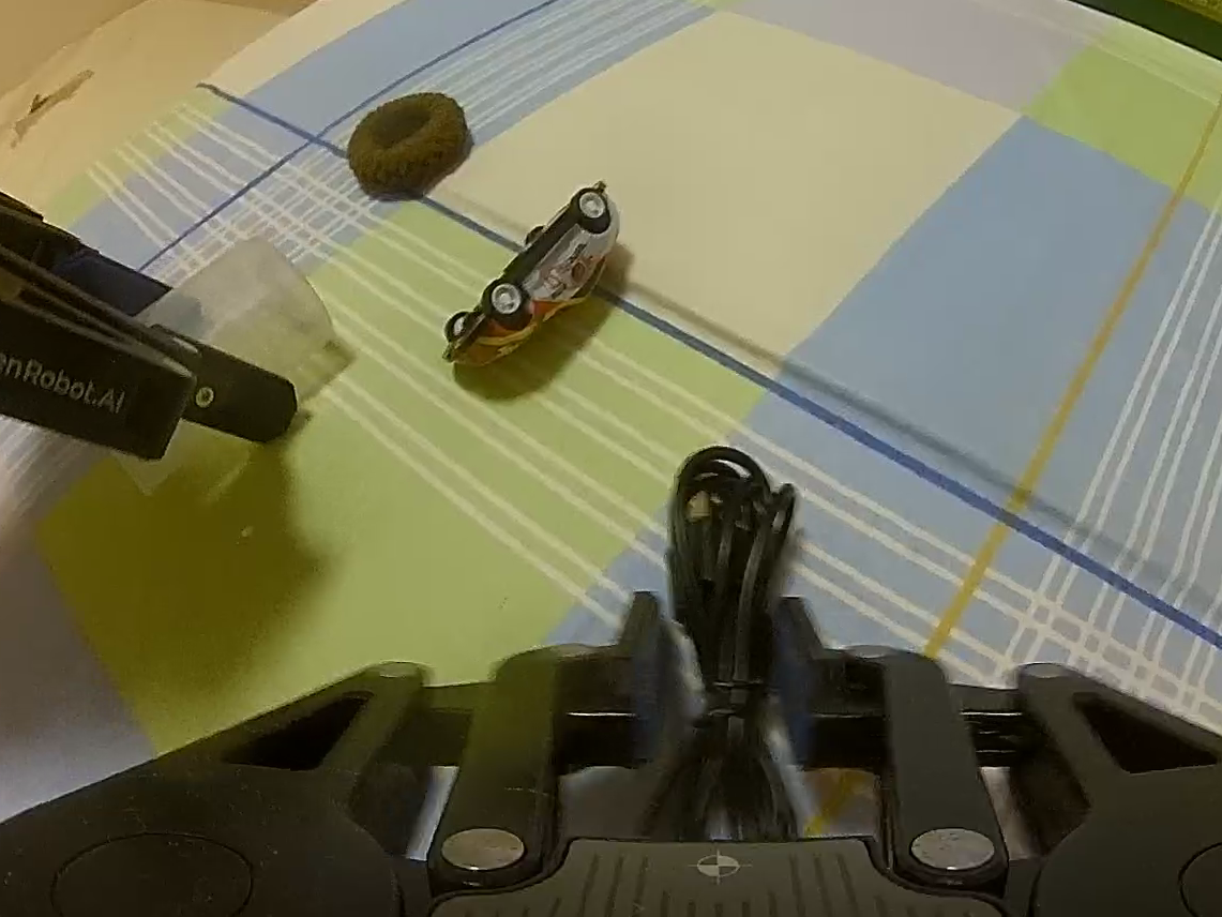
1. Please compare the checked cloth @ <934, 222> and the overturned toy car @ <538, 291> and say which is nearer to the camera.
The overturned toy car
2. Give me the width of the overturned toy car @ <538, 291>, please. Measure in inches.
Approx. 0.7 in
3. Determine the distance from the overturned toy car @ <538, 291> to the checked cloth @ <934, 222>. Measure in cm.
Approx. 13.1 cm
